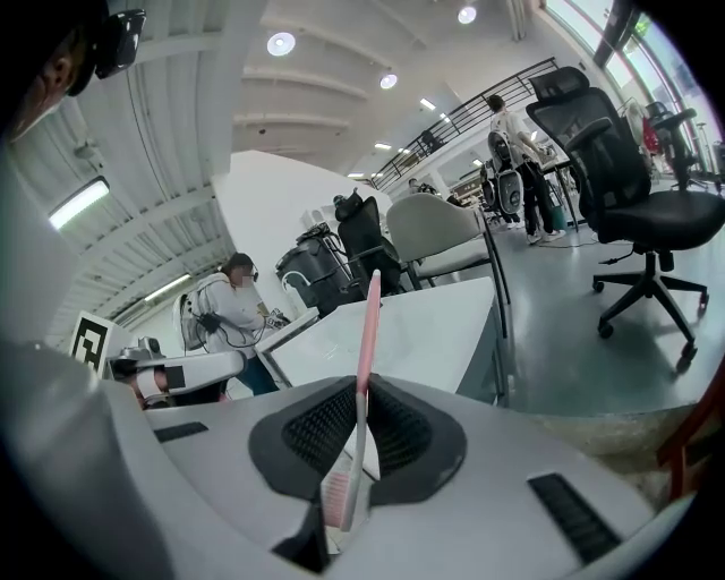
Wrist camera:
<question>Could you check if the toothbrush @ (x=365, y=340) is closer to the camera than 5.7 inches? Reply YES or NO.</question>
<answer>YES</answer>
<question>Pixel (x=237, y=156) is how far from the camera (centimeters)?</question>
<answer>Its depth is about 187.1 centimeters.</answer>
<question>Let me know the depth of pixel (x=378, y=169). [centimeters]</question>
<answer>Somewhere near 531.7 centimeters.</answer>
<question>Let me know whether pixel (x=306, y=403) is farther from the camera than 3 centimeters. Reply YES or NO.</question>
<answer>YES</answer>
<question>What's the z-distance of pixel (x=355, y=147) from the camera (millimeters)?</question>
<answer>Roughly 4791 millimeters.</answer>
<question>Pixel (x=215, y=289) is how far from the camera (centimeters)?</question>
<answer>Roughly 94.1 centimeters from the viewpoint.</answer>
